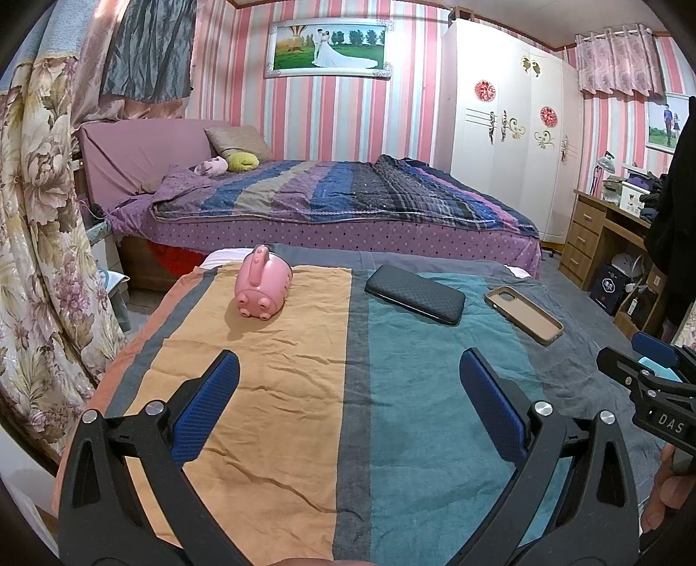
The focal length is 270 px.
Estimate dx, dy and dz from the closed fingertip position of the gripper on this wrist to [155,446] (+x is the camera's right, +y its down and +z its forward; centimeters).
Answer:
(-4.9, 0.8, -8.6)

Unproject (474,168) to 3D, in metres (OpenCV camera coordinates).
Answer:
(1.118, -0.958, 2.046)

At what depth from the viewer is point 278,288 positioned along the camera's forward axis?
0.35 meters

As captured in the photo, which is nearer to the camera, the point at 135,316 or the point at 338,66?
the point at 135,316

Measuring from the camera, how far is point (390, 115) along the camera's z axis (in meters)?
2.41

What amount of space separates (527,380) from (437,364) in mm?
124

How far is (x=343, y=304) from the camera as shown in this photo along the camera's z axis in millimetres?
391

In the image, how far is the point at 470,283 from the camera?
1.481ft

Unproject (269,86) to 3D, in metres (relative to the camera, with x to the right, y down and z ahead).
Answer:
(-0.835, -2.043, 2.269)

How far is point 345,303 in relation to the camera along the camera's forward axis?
15.40 inches

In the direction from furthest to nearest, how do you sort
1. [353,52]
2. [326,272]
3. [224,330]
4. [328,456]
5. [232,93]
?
[232,93], [353,52], [326,272], [224,330], [328,456]

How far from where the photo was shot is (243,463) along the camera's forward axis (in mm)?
169

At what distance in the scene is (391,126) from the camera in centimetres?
246.8

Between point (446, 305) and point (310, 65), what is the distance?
2.91m

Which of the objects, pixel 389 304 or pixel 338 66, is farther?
pixel 338 66

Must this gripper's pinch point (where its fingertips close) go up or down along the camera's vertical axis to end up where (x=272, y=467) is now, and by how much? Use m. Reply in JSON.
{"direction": "down", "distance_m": 0.120}

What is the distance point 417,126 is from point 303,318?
2.77 meters

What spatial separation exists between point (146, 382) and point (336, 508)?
0.775 feet

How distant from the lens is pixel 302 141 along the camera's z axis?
2.58m

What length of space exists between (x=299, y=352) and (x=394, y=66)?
116.83 inches

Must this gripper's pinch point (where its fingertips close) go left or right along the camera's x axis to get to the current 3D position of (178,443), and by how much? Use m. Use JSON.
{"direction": "left", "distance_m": 0.048}

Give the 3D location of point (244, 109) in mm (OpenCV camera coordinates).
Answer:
(-1139, -1843, 2386)

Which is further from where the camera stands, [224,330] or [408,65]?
[408,65]

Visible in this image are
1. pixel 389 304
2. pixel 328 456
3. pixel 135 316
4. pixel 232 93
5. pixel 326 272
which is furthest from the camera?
pixel 232 93

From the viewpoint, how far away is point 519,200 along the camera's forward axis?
6.978 ft

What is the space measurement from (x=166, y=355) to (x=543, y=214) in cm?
298.8

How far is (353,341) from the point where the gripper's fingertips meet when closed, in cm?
20.4
